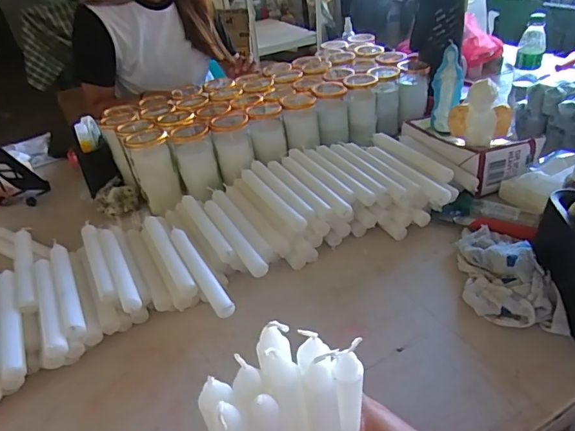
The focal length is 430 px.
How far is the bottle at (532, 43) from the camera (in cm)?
96.4
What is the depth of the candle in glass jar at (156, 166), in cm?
75.5
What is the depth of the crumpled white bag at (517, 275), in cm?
55.8
